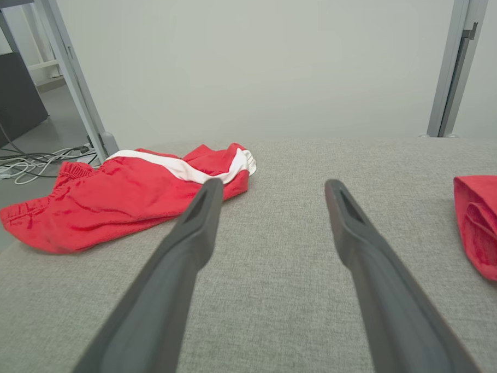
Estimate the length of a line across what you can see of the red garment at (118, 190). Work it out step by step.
True size ≈ 26.6 cm
Edge pixels: (6, 229), (244, 148)
Apparent size = √((244 − 6)² + (229 − 148)²) = 251 px
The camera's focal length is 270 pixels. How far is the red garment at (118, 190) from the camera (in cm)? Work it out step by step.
Depth = focal length × true size / apparent size = 270 × 26.6 / 251 = 28.6 cm
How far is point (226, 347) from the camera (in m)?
0.172
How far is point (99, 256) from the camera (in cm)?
24.8
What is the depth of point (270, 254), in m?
0.229
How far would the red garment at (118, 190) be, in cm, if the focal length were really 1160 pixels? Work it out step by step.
Depth = focal length × true size / apparent size = 1160 × 26.6 / 251 = 122.9 cm
